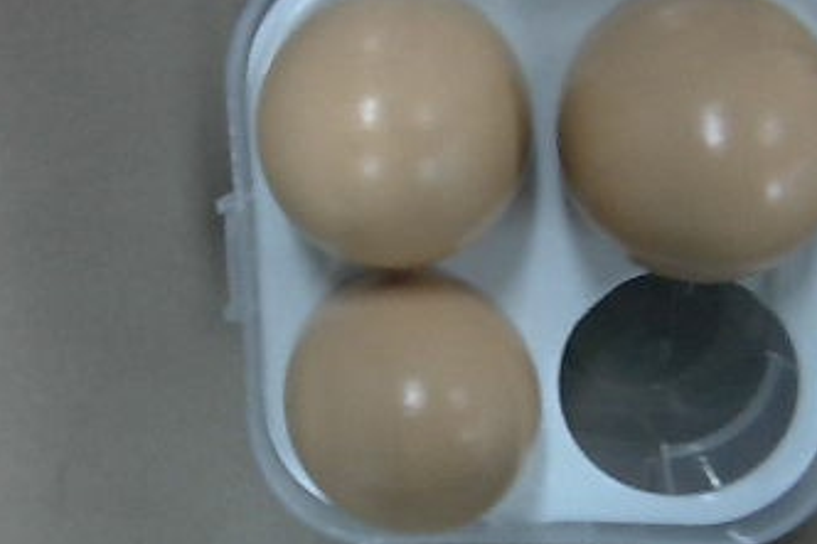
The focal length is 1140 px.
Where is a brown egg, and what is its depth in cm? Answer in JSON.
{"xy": [707, 124], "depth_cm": 15.6}
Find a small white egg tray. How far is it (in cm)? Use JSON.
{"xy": [542, 264], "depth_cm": 19.1}
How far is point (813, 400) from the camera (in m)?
0.195
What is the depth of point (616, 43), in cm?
16.6
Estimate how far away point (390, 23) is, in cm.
16.6
